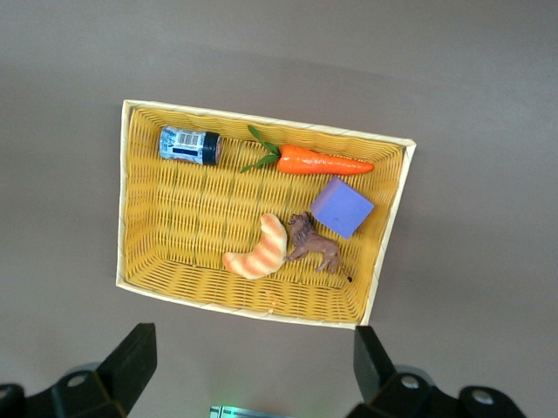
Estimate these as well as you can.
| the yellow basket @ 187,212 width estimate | 380 mm |
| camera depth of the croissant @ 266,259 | 517 mm |
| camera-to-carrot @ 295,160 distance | 478 mm |
